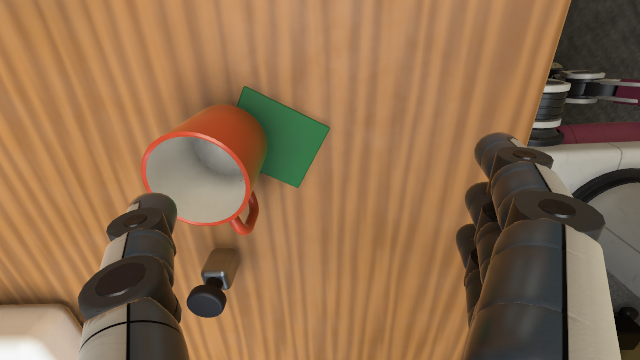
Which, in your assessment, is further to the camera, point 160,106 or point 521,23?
point 160,106

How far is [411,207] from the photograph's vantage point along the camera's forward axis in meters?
0.368

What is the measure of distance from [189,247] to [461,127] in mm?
380

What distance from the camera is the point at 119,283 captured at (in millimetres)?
82

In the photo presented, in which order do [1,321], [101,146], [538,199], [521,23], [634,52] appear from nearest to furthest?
[538,199] < [521,23] < [101,146] < [1,321] < [634,52]

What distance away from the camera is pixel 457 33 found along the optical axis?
0.274 metres

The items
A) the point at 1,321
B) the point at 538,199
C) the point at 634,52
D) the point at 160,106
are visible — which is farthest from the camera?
the point at 634,52

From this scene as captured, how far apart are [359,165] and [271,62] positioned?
0.482 ft

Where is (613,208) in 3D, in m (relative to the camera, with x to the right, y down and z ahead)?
(0.510, 0.050, 0.506)

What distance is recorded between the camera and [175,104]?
31.2 centimetres

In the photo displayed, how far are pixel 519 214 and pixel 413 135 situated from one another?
0.266 metres

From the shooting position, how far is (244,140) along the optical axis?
0.257 m

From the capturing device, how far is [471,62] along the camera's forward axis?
286 mm

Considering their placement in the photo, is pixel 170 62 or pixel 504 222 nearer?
pixel 504 222

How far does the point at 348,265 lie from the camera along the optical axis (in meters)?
0.418

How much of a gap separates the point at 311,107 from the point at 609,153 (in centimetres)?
57.9

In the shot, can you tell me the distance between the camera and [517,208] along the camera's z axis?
70 millimetres

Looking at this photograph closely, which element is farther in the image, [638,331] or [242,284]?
[638,331]

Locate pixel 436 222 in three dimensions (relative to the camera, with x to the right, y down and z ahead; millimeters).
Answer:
(151, 55, 378)

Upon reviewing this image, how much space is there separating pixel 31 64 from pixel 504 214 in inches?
16.70

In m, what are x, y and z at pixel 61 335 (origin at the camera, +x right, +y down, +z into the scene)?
(-0.397, 0.239, 0.447)

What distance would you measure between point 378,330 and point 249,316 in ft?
0.706

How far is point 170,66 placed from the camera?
293 mm
